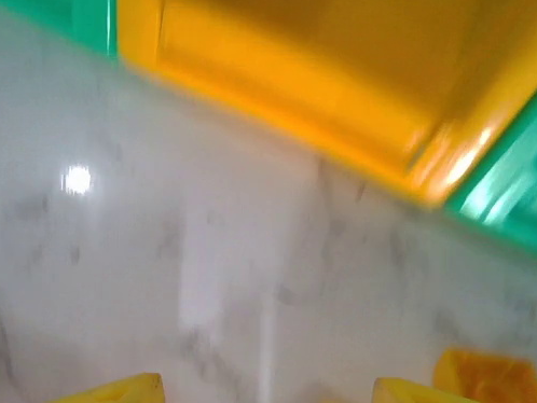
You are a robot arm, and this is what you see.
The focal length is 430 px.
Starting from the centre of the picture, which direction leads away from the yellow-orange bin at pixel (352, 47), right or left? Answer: left
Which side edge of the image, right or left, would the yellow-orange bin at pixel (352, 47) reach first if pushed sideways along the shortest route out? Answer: right
